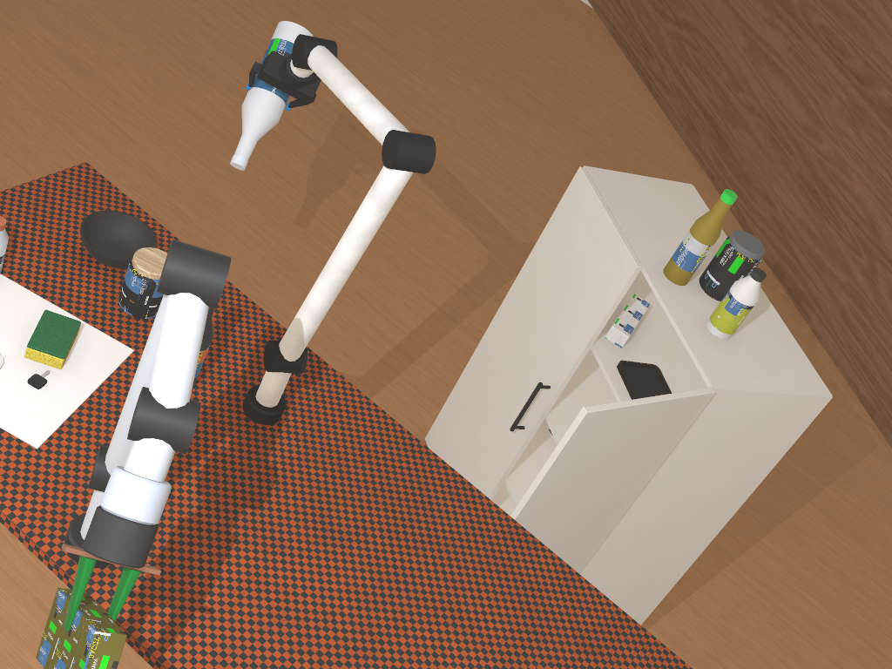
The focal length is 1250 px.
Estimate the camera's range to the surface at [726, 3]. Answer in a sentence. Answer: It's 5.36 m away.
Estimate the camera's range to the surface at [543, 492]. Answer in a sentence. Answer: It's 2.38 m away.
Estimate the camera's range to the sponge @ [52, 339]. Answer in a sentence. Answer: It's 2.18 m away.
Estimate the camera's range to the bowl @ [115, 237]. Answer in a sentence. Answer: It's 2.48 m away.
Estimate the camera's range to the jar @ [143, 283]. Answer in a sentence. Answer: It's 2.29 m away.
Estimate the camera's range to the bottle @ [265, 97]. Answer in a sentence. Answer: It's 2.37 m away.
